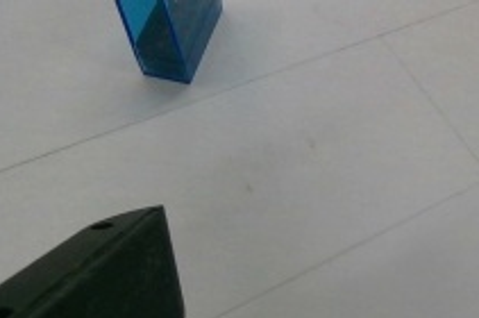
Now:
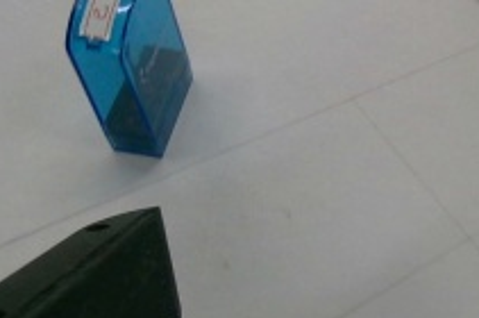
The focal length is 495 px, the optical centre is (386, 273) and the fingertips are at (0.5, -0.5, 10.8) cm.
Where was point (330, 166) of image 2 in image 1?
[355, 100]
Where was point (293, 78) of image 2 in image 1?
[323, 12]
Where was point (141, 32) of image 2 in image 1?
out of view
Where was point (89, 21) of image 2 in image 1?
out of view
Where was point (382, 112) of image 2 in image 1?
[410, 50]
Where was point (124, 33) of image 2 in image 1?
out of view
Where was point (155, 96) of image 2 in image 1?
[186, 22]
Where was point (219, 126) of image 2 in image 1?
[247, 55]
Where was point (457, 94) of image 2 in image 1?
out of view
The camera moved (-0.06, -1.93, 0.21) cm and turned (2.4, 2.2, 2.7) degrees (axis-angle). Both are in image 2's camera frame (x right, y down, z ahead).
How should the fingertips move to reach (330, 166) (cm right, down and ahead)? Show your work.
Same point in image 1: (355, 100)
Lens distortion: small
With the camera's turn undone = (355, 100) rotated by (-2.4, -2.2, -2.7) degrees = (329, 124)
Disparity in y = 124 - 166 = -42 px
Pixels from centre = 124 - 273 = -149 px
Depth = (focal length * move down - pixels from centre * move ahead) / disparity = (495 * (-1.93) - (-149) * 0.21) / (-42) = (-955.35 - (-31.29)) / (-42) = -924.06 / (-42) = 22.0 cm
Right of the camera = (x - centre x) * depth / focal length = (330 - 386) * 22.0 / 495 = -2.5 cm
Down from the camera = (y - centre y) * depth / focal length = (166 - 273) * 22.0 / 495 = -4.8 cm
From the fingertips = (right, down, depth) - fingertips = (-2.5, -4.8, 22.0) - (0.5, -0.5, 10.8) = (-3.0, -4.3, 11.2) cm
Would the fingertips close on that exact spot? no
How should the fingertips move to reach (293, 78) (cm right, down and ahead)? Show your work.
Same point in image 1: (323, 12)
Lens distortion: small
With the camera's turn undone = (323, 12) rotated by (-2.4, -2.2, -2.7) degrees = (294, 40)
Disparity in y = 40 - 78 = -38 px
Pixels from centre = 40 - 273 = -233 px
Depth = (focal length * move down - pixels from centre * move ahead) / disparity = (495 * (-1.93) - (-233) * 0.21) / (-38) = (-955.35 - (-48.93)) / (-38) = -906.42 / (-38) = 23.9 cm
Right of the camera = (x - centre x) * depth / focal length = (293 - 386) * 23.9 / 495 = -4.5 cm
Down from the camera = (y - centre y) * depth / focal length = (78 - 273) * 23.9 / 495 = -9.4 cm
From the fingertips = (right, down, depth) - fingertips = (-4.5, -9.4, 23.9) - (0.5, -0.5, 10.8) = (-5.0, -8.9, 13.1) cm
Would the fingertips close on that exact spot? no
